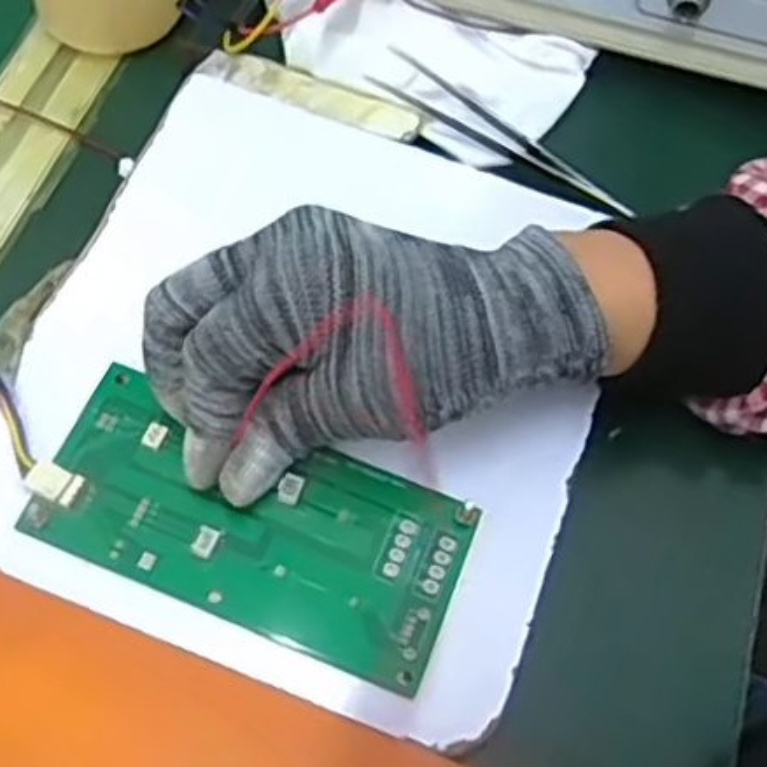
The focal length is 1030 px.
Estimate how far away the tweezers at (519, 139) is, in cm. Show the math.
Edge pixels: (369, 76), (632, 215)
True span across the view ≈ 12.2 cm
Apparent span = √((632 - 369)² + (215 - 76)²) = 297 px
Distance from the camera = focal length · true span / apparent span = 1030 · 12.2 / 297 = 42.3 cm
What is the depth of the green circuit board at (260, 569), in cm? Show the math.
Edge pixels: (37, 466), (441, 628)
True span across the view ≈ 13.9 cm
Apparent span = √((441 - 37)² + (628 - 466)²) = 435 px
Distance from the camera = focal length · true span / apparent span = 1030 · 13.9 / 435 = 32.9 cm
